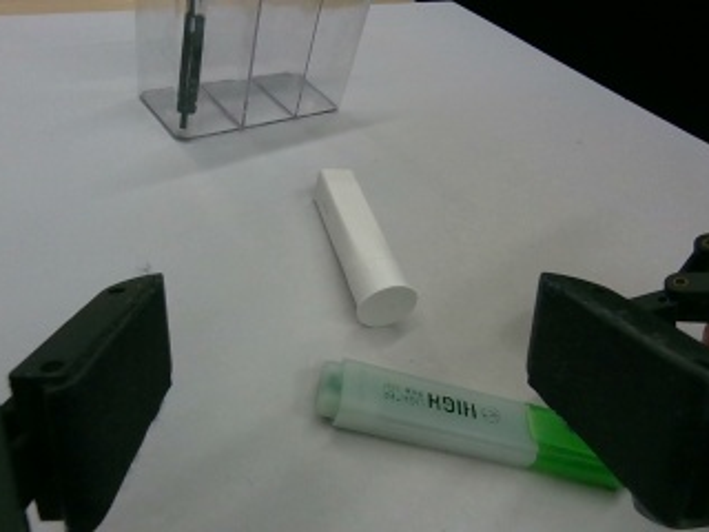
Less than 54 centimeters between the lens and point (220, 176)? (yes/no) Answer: Yes
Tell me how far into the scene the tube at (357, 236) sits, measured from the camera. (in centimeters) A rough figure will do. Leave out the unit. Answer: 22
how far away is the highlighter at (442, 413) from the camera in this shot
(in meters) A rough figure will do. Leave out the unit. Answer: 0.18
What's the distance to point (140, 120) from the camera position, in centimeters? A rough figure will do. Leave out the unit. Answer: 27
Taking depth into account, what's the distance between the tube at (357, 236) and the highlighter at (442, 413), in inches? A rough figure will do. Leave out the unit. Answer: 3
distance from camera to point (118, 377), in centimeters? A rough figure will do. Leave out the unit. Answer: 7
